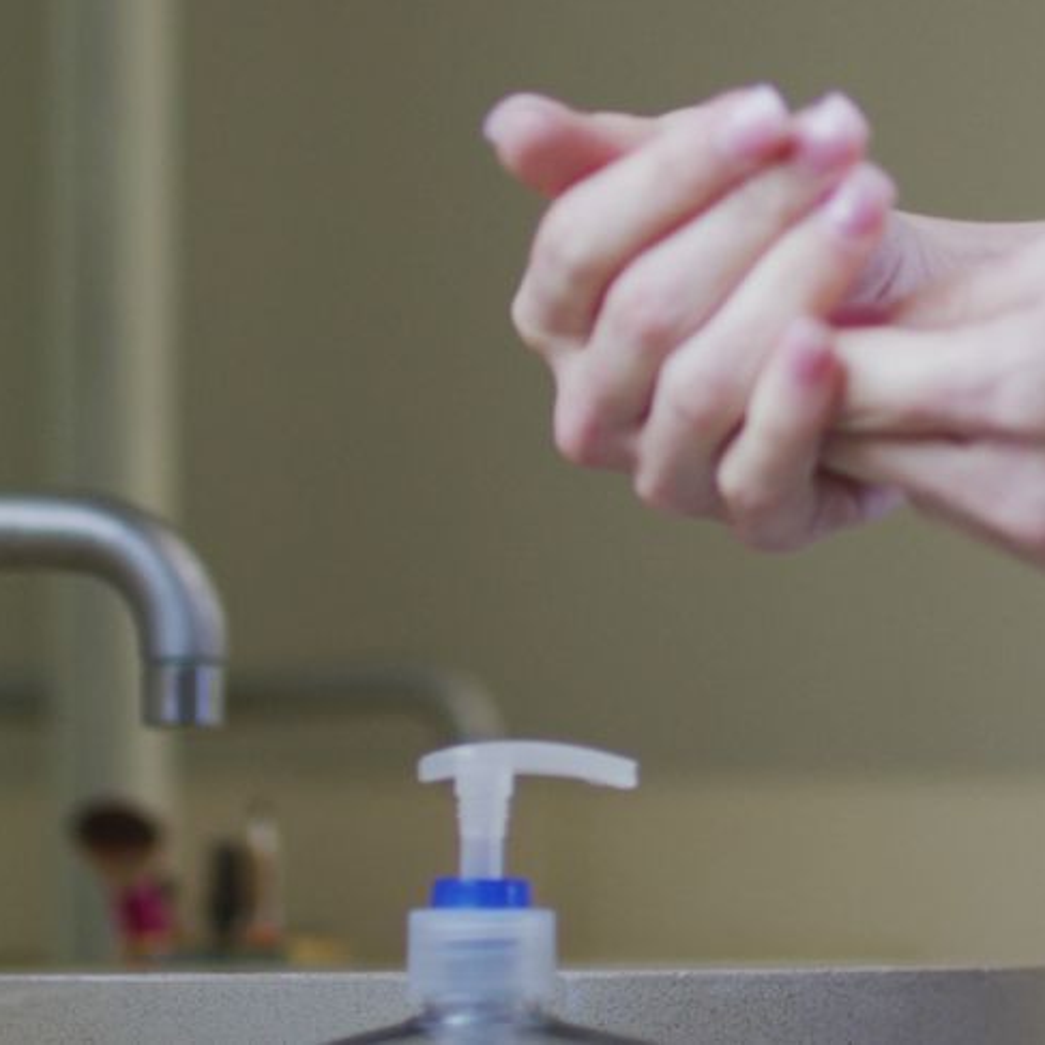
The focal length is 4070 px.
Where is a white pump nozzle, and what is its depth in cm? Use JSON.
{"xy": [498, 788], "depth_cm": 95.5}
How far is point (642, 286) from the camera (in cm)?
89.0
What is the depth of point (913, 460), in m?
0.868
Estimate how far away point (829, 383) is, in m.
0.862
